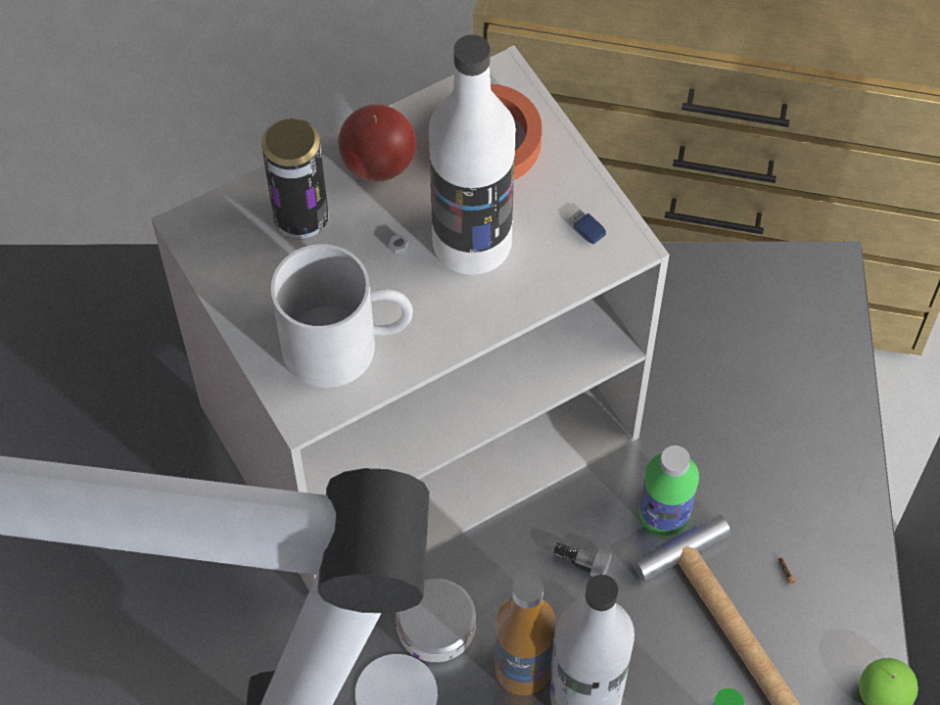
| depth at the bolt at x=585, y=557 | 2.2m |
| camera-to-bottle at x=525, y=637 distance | 2.0m |
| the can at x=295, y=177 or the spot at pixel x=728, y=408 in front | the can at x=295, y=177 |
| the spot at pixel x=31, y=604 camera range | 2.2m |
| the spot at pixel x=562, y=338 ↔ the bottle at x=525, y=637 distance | 0.3m |
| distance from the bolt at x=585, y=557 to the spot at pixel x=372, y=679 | 0.3m |
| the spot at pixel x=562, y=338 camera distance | 2.1m |
